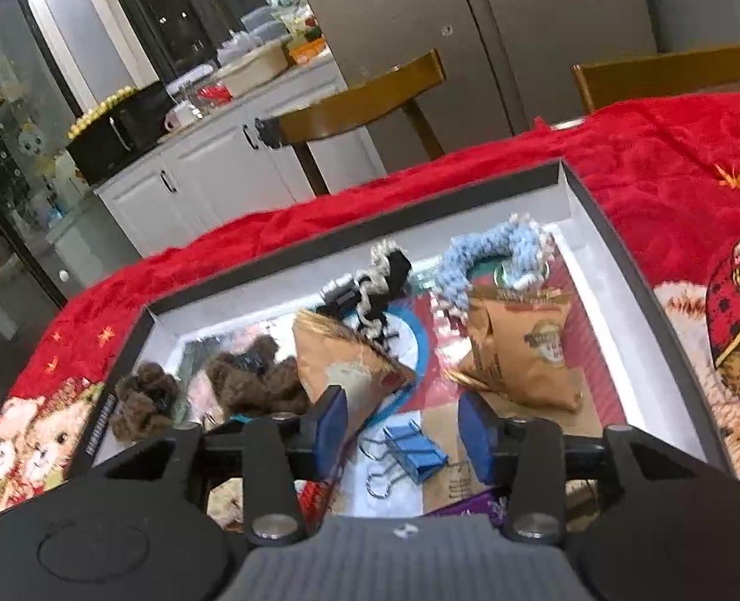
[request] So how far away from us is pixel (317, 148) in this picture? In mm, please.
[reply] 1644 millimeters from the camera.
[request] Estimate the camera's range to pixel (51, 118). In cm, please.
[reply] Looks like 171.2 centimeters.
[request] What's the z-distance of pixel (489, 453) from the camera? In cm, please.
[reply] Roughly 8.4 centimeters from the viewpoint.
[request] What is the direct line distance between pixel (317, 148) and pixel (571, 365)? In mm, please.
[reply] approx 1617 millimeters
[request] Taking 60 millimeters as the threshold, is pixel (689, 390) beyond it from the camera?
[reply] yes
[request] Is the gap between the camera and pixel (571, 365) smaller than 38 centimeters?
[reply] yes
